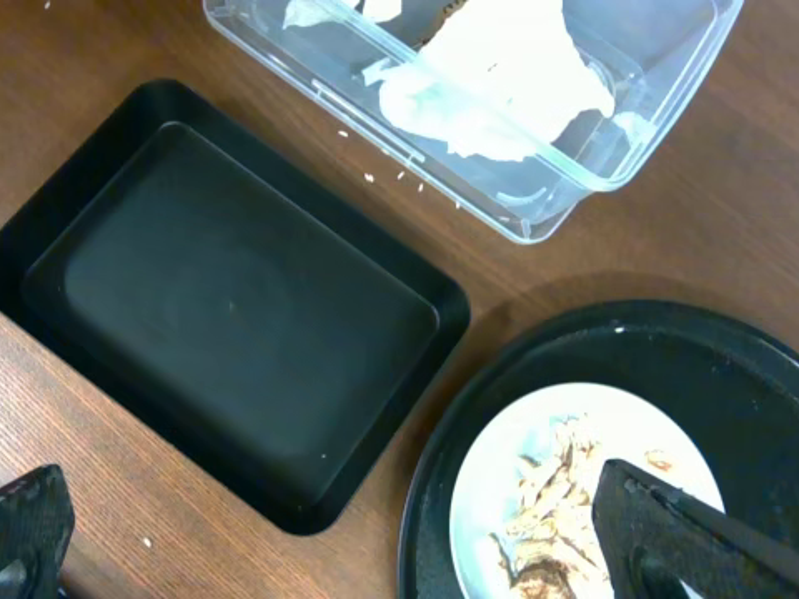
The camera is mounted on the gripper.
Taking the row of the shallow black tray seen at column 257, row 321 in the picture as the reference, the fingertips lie below it.
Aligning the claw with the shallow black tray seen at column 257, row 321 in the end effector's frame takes 6 cm left and 11 cm down.
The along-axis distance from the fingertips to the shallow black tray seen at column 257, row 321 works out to 26 cm.
